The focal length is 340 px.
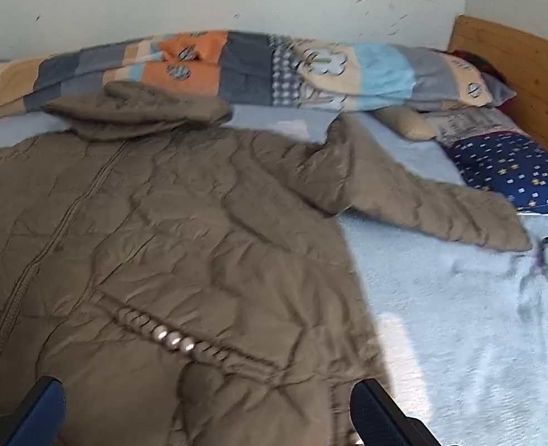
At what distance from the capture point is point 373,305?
0.287 m

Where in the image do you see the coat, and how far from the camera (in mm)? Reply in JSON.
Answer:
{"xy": [125, 297], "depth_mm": 209}

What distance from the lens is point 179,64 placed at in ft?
2.278

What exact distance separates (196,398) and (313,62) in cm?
70.7

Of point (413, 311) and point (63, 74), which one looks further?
point (63, 74)

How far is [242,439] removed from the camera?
5.67 inches

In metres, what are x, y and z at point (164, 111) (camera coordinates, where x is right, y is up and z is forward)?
(-0.150, 0.165, 0.460)

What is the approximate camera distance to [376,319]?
0.274m

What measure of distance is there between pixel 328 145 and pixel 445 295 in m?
0.212

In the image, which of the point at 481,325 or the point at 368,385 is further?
the point at 481,325

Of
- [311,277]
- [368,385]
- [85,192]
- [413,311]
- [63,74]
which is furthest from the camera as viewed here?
[63,74]

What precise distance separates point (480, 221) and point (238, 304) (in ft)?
1.224

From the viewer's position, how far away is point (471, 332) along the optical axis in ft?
0.895

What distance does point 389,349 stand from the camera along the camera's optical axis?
0.817 feet

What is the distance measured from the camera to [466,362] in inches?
9.64

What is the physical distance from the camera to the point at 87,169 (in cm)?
37.5

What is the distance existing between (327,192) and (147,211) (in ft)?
0.600

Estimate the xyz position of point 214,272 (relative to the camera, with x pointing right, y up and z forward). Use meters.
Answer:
(-0.043, -0.036, 0.245)
